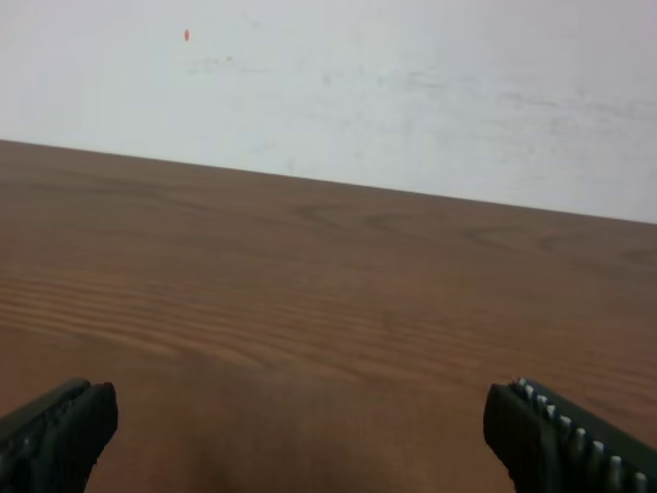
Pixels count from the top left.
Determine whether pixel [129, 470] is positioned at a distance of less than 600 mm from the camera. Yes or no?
yes
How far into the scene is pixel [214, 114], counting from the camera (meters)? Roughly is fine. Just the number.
0.58
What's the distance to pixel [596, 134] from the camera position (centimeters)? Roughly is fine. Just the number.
58
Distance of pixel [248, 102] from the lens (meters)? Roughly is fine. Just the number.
0.57
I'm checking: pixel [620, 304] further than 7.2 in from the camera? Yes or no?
yes
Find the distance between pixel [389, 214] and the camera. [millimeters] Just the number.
558
